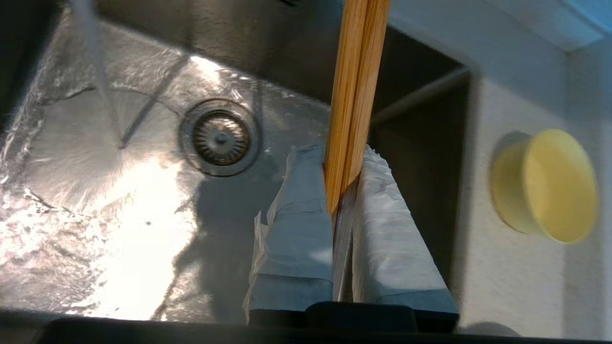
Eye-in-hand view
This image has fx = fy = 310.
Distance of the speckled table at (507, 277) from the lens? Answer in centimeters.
It's 33.6 centimeters away.
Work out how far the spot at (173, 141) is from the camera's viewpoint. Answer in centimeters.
Its depth is about 44.9 centimeters.
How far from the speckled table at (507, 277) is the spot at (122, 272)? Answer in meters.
I get 0.467 meters.
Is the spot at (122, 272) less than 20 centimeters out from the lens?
nope
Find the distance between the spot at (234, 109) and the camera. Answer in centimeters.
The camera is 48.8 centimeters from the spot at (234, 109).
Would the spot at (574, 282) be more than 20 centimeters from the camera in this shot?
yep
